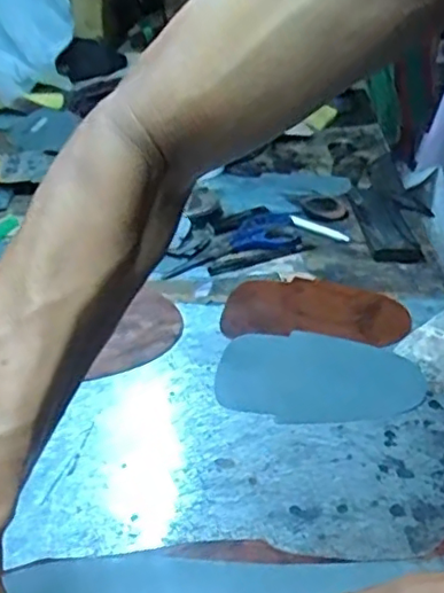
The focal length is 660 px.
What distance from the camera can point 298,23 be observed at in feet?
0.907

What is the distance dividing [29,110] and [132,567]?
88.2 centimetres

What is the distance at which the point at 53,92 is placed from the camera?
1.149m

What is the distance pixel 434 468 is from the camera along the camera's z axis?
1.525 ft

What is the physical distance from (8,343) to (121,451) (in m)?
0.214

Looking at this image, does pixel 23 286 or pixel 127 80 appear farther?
pixel 127 80

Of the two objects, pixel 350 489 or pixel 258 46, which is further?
pixel 350 489

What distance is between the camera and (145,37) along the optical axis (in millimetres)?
1318

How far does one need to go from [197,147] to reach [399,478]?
0.902 feet

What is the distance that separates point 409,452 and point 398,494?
4.0 centimetres

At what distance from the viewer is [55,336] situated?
30.5 centimetres

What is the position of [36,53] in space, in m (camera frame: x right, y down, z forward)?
(-0.319, -0.414, 1.152)

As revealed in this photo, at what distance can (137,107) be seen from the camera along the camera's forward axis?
0.336m

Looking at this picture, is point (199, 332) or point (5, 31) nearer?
point (199, 332)

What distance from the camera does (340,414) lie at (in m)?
0.510

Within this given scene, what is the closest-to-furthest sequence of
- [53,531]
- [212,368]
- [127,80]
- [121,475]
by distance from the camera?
1. [127,80]
2. [53,531]
3. [121,475]
4. [212,368]

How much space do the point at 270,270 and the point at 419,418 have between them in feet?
0.883

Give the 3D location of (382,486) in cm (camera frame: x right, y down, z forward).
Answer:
(11.1, 13.2, 45.3)

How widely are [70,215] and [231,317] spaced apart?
309 millimetres

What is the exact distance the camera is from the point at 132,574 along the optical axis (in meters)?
0.403

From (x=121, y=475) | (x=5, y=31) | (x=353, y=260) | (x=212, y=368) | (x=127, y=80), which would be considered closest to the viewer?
(x=127, y=80)

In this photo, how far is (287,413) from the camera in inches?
20.30

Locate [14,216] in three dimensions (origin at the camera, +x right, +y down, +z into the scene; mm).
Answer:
(-264, -101, 837)
